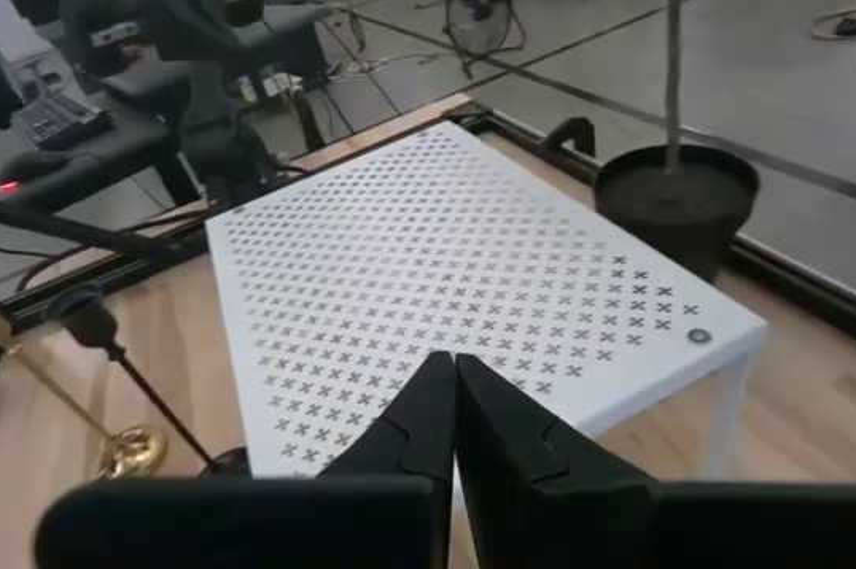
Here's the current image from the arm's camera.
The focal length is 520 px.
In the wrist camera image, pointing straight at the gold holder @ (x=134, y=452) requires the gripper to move down.
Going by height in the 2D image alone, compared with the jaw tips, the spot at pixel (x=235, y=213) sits higher.
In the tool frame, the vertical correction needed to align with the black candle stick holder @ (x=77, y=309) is 2 inches down.
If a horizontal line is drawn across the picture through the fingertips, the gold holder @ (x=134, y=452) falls below it.
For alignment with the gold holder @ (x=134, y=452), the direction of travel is left.
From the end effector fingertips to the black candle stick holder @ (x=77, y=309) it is 10 inches.
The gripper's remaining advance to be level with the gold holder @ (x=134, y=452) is 11 inches.
